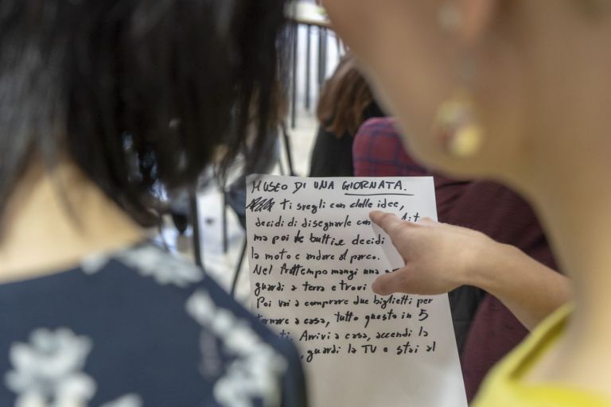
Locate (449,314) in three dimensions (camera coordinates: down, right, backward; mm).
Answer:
(140, 182, -695)

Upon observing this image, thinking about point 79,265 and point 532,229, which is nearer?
point 79,265

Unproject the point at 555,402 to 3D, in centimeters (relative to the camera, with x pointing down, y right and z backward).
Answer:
(10, 13, -28)

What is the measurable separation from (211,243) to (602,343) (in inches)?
85.3

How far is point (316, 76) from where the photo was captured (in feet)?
13.0

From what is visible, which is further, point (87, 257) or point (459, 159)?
point (87, 257)

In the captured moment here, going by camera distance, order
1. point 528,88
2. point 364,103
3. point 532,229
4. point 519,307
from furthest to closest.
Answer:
point 364,103, point 532,229, point 519,307, point 528,88

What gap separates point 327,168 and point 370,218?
705mm

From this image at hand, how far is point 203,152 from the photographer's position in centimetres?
38

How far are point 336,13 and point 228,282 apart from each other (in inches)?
71.5

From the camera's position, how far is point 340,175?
1354 millimetres

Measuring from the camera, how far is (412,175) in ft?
2.98

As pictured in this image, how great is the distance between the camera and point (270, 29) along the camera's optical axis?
357 mm

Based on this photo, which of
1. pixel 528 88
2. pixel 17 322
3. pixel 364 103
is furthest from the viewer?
pixel 364 103

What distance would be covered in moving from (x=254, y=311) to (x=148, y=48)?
416 mm

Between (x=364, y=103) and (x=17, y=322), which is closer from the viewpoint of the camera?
(x=17, y=322)

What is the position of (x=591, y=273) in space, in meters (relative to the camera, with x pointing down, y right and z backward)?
(0.04, 0.15, -0.28)

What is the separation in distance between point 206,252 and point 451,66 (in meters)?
2.12

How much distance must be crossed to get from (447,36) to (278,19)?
0.14 m

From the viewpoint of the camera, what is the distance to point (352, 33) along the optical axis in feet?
0.96

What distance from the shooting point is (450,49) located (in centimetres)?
25

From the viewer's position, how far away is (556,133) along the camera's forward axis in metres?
0.26

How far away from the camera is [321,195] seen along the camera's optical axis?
0.66 metres
